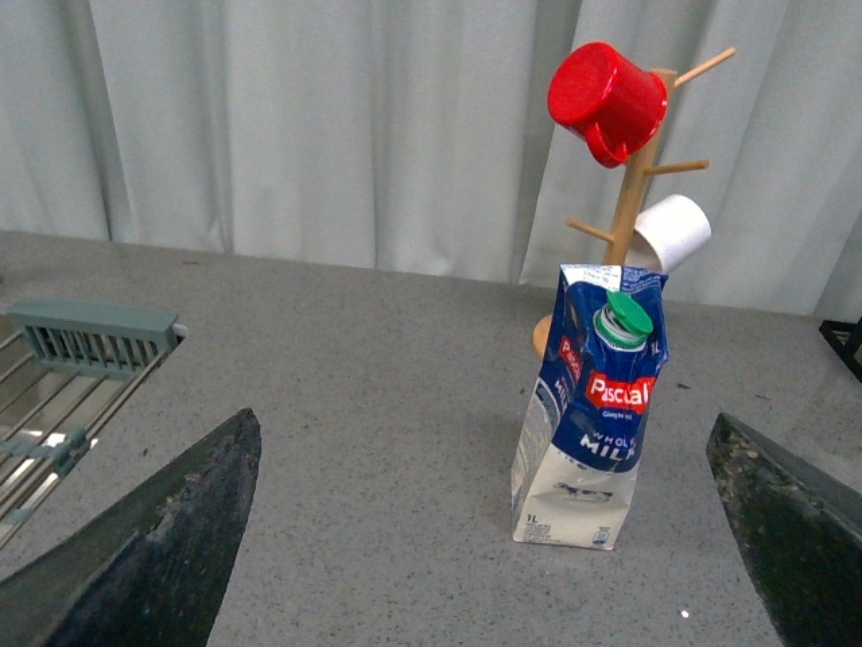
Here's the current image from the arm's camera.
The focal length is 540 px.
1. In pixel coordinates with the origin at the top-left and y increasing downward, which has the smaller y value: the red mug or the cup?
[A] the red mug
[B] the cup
[A]
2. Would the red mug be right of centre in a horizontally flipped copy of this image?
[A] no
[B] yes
[A]
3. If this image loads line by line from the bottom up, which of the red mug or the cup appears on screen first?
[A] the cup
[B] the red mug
[A]
